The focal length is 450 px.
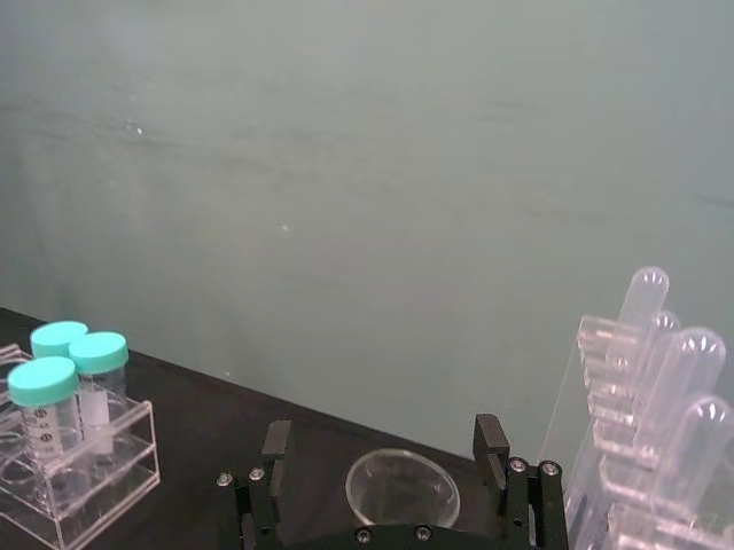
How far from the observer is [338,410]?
926 millimetres

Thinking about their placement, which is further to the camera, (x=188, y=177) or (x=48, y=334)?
(x=188, y=177)

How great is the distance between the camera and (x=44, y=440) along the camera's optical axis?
0.889 ft

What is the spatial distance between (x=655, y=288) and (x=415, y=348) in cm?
62.8

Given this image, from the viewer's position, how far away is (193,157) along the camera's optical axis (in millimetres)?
831

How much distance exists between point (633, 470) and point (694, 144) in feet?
1.837

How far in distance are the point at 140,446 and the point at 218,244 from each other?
58.6 cm

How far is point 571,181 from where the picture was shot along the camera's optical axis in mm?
619

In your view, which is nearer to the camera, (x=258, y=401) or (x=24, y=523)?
(x=24, y=523)

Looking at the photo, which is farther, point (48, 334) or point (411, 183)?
point (411, 183)

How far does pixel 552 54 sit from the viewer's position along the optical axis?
579 mm

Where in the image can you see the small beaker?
(401, 489)

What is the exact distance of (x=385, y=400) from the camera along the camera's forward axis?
877mm

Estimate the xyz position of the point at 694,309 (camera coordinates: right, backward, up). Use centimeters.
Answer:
(45.4, -61.7, -4.7)

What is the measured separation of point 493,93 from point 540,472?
589mm

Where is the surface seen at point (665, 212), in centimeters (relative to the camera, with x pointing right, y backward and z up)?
(39.5, -58.9, 8.4)

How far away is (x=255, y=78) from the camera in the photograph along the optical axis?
29.05 inches

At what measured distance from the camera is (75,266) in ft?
3.434

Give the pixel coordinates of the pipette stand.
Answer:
(648, 460)
